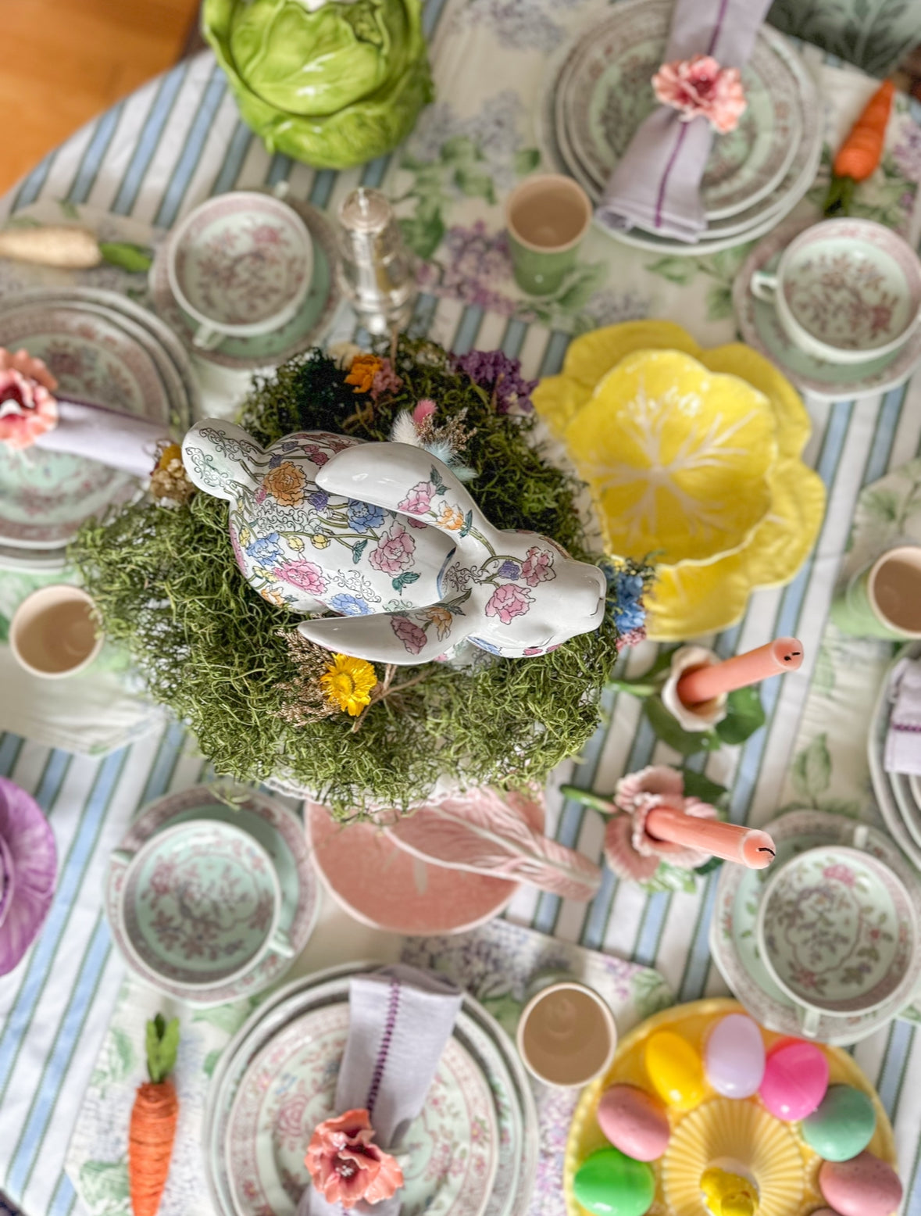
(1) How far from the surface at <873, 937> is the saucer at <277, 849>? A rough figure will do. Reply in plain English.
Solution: Straight-line distance, the saucer at <277, 849> to the surface at <873, 937>: 44 centimetres.
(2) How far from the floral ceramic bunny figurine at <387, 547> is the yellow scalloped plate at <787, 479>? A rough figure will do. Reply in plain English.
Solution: Straight-line distance, the yellow scalloped plate at <787, 479> to the floral ceramic bunny figurine at <387, 547>: 42 centimetres.
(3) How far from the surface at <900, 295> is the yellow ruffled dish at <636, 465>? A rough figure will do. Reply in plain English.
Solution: Straight-line distance, the yellow ruffled dish at <636, 465> to the surface at <900, 295>: 25 centimetres.
